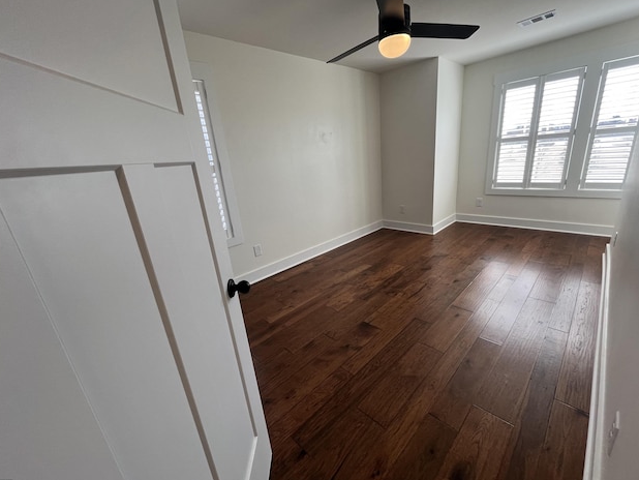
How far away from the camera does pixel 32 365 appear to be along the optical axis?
0.30m

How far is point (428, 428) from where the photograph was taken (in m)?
1.23

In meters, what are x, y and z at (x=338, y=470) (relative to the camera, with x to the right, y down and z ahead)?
(0.08, 0.97, 1.11)

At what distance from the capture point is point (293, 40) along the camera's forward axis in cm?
254

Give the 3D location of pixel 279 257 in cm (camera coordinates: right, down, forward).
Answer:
(-48, 21, 319)

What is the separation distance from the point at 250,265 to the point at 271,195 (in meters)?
0.82

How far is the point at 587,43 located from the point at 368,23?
2761 millimetres

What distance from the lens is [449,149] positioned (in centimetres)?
393

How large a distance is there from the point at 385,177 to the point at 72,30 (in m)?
4.20

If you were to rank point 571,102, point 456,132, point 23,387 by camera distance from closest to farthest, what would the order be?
point 23,387, point 571,102, point 456,132

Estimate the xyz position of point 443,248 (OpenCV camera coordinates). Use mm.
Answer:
(1617, 116, 3394)

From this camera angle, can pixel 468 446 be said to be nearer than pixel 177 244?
No

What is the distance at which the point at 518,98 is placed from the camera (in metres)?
3.53

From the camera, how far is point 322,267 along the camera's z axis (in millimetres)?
3200

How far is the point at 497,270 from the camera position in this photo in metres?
2.68

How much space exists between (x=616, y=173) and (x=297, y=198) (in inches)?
151

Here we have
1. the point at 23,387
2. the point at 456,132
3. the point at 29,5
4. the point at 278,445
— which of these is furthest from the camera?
the point at 456,132

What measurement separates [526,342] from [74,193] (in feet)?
7.49

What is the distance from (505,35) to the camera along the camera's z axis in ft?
9.15

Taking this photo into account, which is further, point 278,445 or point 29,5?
point 278,445

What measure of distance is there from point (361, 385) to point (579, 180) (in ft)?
13.0

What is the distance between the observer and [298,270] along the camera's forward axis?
3180mm

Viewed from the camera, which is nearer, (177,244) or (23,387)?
(23,387)
